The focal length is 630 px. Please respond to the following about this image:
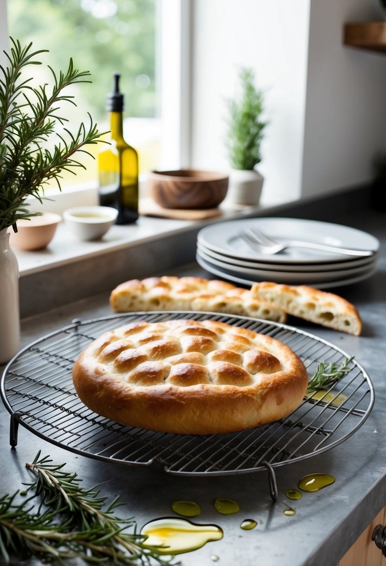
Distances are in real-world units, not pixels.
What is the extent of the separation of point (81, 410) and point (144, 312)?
1.23ft

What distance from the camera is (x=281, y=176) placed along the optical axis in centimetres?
207

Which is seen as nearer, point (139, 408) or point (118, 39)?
point (139, 408)

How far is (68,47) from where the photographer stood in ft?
22.9

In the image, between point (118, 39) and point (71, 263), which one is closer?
point (71, 263)

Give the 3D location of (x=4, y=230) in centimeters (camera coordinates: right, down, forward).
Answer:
(-28, -8, 94)

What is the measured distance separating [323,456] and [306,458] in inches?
3.4

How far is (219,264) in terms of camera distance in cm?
142

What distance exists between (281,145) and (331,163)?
29 centimetres

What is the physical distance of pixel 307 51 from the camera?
191cm

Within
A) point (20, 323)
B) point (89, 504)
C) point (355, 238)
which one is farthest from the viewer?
point (355, 238)

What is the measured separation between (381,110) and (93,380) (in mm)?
2104

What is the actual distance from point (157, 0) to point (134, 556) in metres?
1.87

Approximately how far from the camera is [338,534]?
2.14ft

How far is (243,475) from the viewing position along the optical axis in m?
0.74

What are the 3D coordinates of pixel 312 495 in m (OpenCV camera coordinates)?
(0.13, 0.24, 0.70)

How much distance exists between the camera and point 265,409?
0.74 metres

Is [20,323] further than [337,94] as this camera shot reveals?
No

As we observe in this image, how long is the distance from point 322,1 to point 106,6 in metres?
1.16

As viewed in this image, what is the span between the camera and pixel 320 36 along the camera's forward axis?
196 centimetres

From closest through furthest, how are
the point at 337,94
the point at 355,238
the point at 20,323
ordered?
1. the point at 20,323
2. the point at 355,238
3. the point at 337,94

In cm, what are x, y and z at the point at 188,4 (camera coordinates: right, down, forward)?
(-2, -90, 202)

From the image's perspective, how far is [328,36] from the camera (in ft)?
6.59
